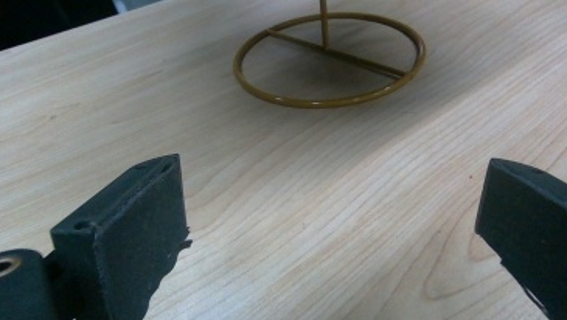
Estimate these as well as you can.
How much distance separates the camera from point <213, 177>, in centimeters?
about 20.0 centimeters
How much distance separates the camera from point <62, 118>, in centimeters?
about 27.6 centimeters
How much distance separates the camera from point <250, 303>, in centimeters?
about 14.2 centimeters
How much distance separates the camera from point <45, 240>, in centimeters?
about 18.7 centimeters
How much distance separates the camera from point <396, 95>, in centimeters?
about 23.2 centimeters
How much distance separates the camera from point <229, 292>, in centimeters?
about 14.8 centimeters
